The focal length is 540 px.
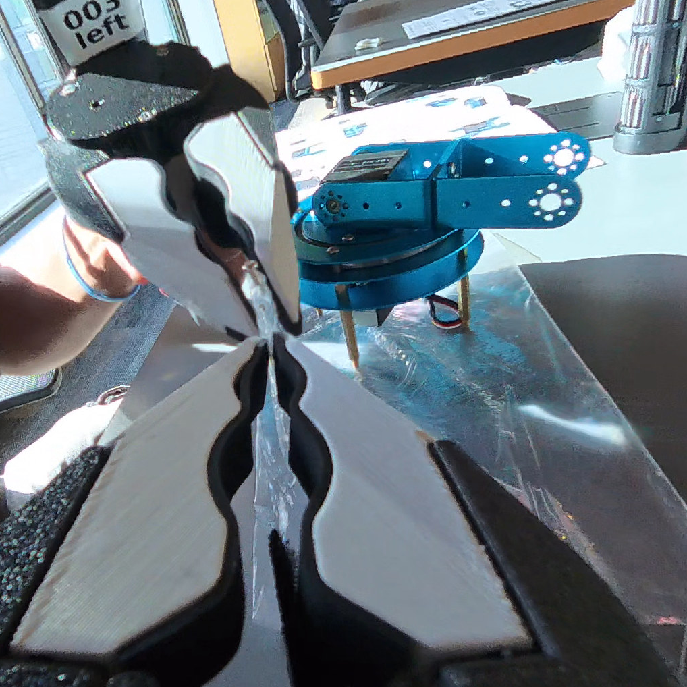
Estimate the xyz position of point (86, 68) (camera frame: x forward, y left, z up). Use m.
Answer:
(0.235, 0.112, 0.117)

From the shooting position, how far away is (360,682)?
0.070 m

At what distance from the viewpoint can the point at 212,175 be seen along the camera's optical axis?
20.8 cm

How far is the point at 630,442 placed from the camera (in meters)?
0.251

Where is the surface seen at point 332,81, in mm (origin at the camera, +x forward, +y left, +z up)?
(1167, 31, 522)

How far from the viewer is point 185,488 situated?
3.21 inches

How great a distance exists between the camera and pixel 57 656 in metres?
0.056

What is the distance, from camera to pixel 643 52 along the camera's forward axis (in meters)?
0.471

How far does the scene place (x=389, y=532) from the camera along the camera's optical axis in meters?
0.077

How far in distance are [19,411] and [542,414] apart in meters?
1.883

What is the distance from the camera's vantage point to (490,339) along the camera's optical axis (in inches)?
12.95

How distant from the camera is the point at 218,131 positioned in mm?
219

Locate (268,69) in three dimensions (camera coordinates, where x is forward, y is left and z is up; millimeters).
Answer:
(4788, 660, 2275)
